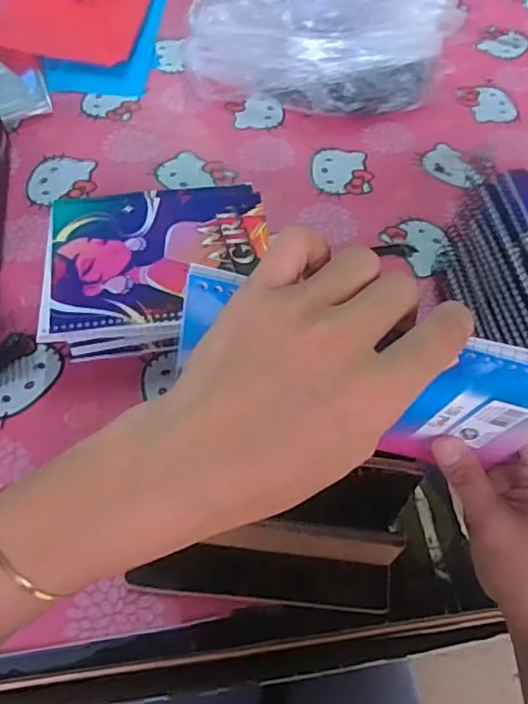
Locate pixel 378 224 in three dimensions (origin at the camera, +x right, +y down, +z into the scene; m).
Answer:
(0.129, -0.143, 0.650)

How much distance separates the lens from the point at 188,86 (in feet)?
2.514

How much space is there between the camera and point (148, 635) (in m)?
0.436

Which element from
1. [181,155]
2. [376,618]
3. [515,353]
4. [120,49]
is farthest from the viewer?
[120,49]

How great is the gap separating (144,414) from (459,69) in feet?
2.628

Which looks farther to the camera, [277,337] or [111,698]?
[111,698]

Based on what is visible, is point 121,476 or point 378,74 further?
point 378,74

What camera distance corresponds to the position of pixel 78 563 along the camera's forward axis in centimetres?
22.7

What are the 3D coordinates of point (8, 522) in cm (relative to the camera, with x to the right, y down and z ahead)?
(-9.6, 6.4, 23.1)

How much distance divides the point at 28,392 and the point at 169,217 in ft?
0.667

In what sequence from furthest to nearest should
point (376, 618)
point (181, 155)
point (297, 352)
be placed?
1. point (181, 155)
2. point (376, 618)
3. point (297, 352)

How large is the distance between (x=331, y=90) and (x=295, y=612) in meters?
0.594

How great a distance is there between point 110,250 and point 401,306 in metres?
0.379

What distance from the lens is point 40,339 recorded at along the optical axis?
19.57 inches

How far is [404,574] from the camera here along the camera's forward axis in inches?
17.94

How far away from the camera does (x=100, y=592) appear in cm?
44.5

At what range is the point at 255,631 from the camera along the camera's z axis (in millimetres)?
442

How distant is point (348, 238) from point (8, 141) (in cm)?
40.0

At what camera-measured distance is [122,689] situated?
451 mm

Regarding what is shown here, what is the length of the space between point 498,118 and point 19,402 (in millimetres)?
674

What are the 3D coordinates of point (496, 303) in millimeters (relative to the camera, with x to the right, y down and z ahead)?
(194, -41, 480)

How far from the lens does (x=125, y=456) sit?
222mm

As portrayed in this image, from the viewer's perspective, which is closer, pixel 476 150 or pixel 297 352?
pixel 297 352
